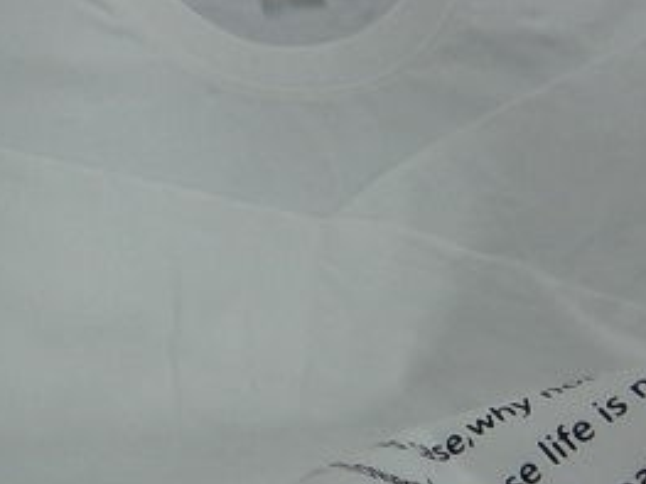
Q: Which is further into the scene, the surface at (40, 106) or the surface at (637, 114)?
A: the surface at (637, 114)
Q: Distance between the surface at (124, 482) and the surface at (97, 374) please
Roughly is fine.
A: ~0.04 metres
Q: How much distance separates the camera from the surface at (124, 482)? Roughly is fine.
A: ~0.38 metres
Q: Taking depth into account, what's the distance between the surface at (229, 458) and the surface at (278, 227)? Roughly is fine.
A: ~0.09 metres
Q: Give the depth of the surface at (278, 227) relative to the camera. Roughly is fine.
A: ~0.44 metres
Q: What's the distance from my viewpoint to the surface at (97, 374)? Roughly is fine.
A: ~0.39 metres
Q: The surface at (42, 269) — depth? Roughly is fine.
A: ~0.40 metres
